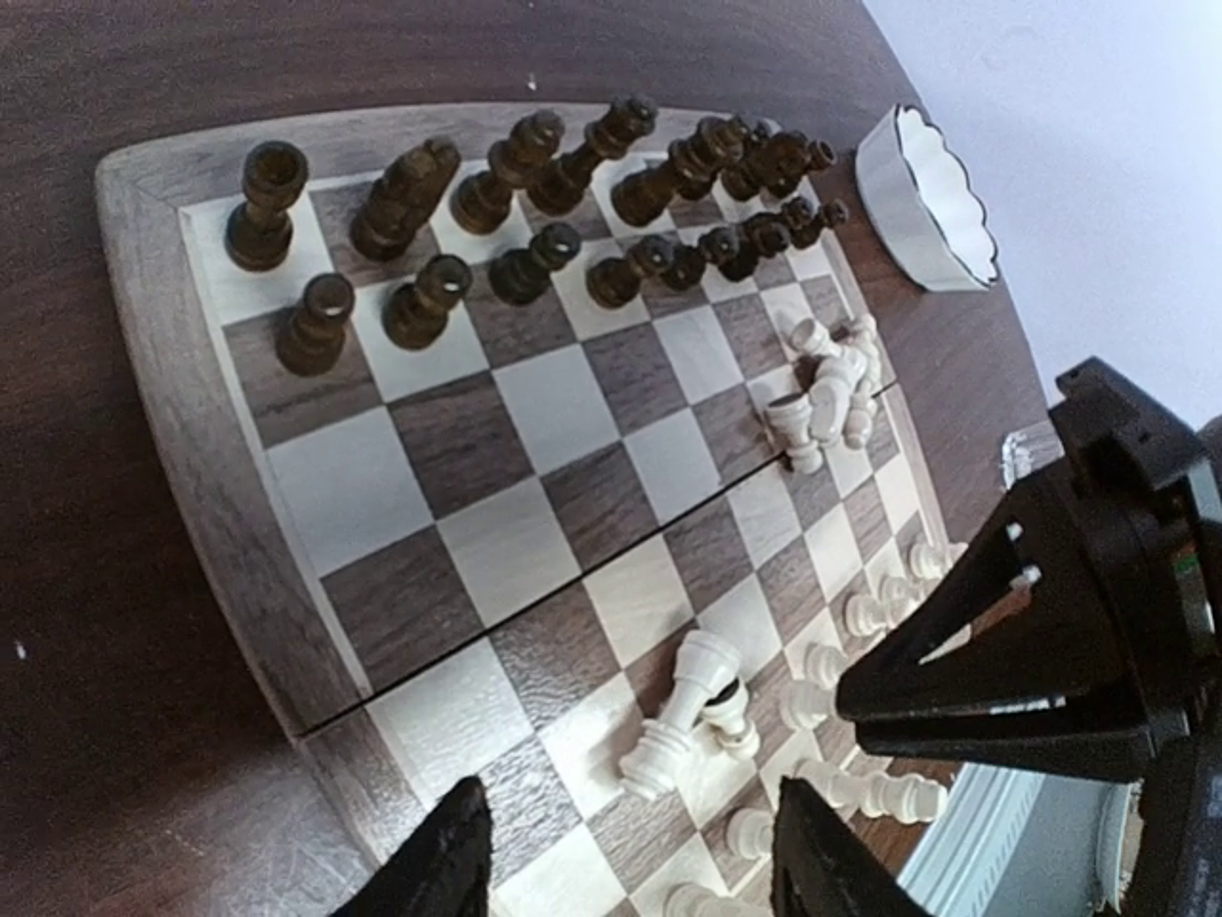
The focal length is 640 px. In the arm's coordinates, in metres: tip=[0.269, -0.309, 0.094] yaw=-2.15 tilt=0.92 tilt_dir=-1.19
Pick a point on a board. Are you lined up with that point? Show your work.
Board: at (464, 543)
Spot straight below the gripper: (482, 758)
Gap right in the picture ≈ -0.007 m
Gap up in the picture ≈ 0.051 m
Picture right, in the arm's axes = (cos(yaw), sin(yaw)) = (cos(-2.15), sin(-2.15)) = (-0.547, -0.837)
Picture up, in the arm's axes = (-sin(yaw), cos(yaw)) = (0.837, -0.547)
Move = gap right × picture right + gap up × picture up = -0.007 × (-0.547, -0.837) + 0.051 × (0.837, -0.547) = (0.047, -0.022) m
Goal = tip + move = (0.269, -0.309) + (0.047, -0.022) = (0.316, -0.331) m
Length of the move = √(0.047² + (-0.022)²) = 0.052 m
Lined up (within 0.02 m)? 0.052 ≥ 0.02, so no
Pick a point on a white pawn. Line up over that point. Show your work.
White pawn: at (749, 831)
Spot straight below the gripper: (482, 758)
Gap right in the picture ≈ 0.086 m
Gap up in the picture ≈ -0.031 m
Picture right, in the arm's axes = (cos(yaw), sin(yaw)) = (cos(-2.15), sin(-2.15)) = (-0.547, -0.837)
Picture up, in the arm's axes = (-sin(yaw), cos(yaw)) = (0.837, -0.547)
Move = gap right × picture right + gap up × picture up = 0.086 × (-0.547, -0.837) + (-0.031) × (0.837, -0.547) = (-0.073, -0.055) m
Goal = tip + move = (0.269, -0.309) + (-0.073, -0.055) = (0.196, -0.364) m
Length of the move = √((-0.073)² + (-0.055)²) = 0.091 m
Lined up to begin with (within 0.02 m)? 0.091 ≥ 0.02, so no
